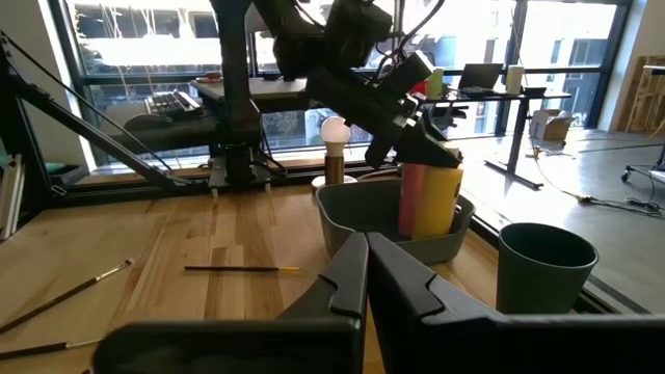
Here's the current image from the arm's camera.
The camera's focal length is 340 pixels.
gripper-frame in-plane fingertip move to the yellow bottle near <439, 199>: right: 5 inches; down: 4 inches
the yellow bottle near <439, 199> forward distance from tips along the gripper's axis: 12 inches
